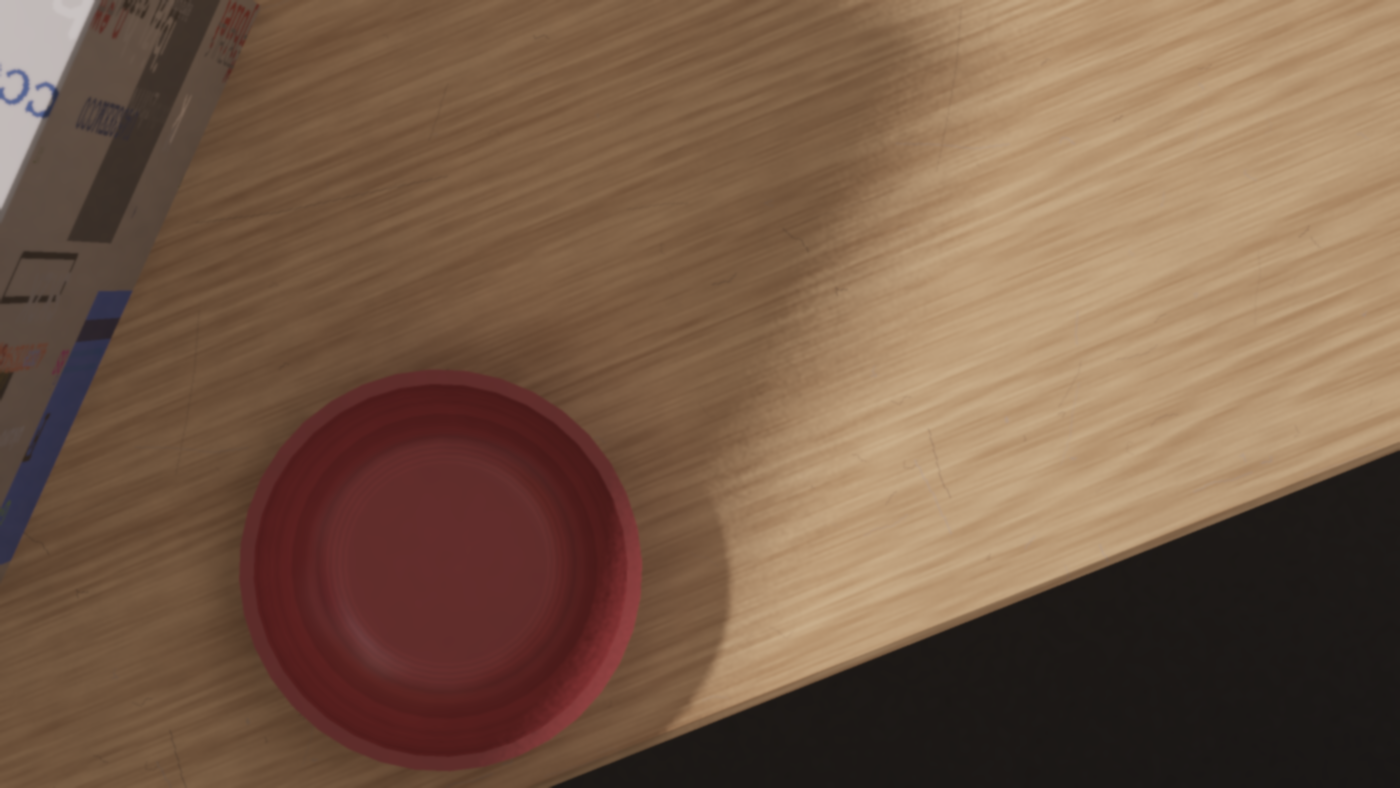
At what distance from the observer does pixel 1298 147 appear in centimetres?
68.2

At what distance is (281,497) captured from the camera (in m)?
0.668

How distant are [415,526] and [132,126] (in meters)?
0.120

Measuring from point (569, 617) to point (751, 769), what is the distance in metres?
0.633

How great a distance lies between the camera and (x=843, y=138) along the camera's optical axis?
682 mm

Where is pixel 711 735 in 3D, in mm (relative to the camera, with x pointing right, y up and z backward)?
(5, -138, -1300)

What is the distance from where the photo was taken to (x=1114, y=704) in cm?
130.0

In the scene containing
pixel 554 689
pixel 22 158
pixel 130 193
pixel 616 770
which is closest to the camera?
pixel 22 158

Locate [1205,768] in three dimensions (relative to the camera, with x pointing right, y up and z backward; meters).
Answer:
(0.204, -0.151, -1.301)

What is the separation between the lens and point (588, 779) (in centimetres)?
130.1

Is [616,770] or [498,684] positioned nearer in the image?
[498,684]

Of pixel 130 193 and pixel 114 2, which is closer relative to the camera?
pixel 114 2

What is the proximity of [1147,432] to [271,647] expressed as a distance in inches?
7.46

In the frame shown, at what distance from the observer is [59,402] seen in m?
0.657

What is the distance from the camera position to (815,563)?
0.685 metres

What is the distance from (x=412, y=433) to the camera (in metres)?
0.677

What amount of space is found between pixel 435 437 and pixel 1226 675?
0.684 meters
